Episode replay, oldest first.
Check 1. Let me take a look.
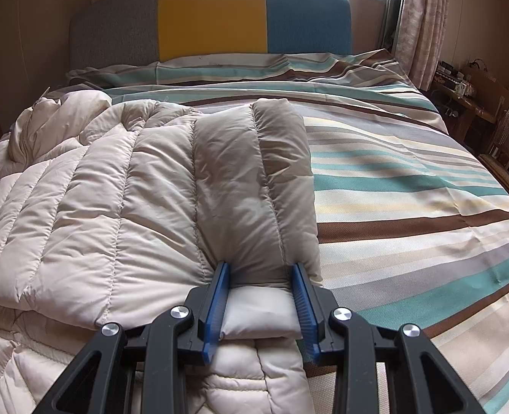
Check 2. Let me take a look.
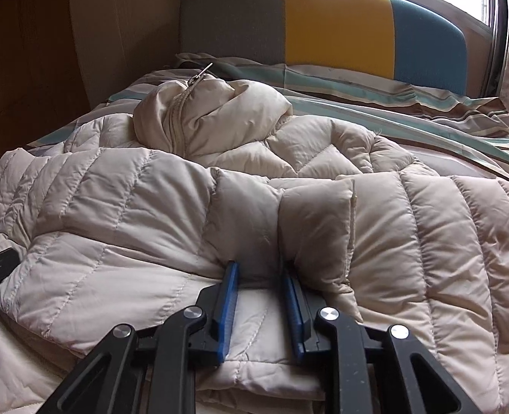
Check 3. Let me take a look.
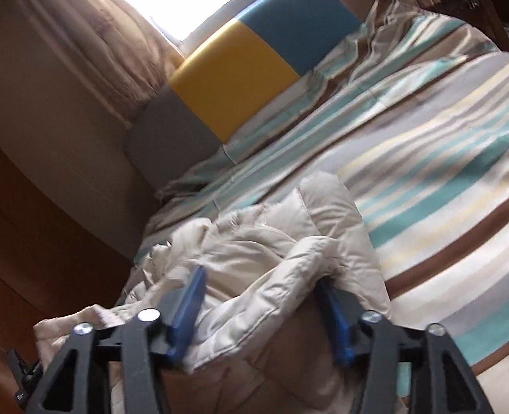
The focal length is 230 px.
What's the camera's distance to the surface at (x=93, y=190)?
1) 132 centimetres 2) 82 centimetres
1
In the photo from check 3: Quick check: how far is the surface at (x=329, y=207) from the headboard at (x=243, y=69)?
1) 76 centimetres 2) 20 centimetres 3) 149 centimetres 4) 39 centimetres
1
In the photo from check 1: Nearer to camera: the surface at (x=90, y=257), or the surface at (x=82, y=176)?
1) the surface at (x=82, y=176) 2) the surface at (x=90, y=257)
2
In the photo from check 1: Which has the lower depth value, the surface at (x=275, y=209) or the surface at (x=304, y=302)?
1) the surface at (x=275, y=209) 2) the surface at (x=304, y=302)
2
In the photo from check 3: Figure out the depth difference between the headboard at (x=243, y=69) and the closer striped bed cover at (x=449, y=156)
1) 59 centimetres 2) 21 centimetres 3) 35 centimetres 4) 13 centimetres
1
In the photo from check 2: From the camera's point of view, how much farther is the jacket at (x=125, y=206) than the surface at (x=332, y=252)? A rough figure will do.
2 centimetres
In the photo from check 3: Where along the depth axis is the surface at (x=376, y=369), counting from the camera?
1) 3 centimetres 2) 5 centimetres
2
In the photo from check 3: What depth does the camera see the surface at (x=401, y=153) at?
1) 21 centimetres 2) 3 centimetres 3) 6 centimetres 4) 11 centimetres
1
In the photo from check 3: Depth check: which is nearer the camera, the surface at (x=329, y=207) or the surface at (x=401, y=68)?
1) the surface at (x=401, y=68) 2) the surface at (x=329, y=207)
2
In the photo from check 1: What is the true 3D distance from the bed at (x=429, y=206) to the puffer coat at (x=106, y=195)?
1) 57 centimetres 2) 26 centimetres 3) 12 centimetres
2
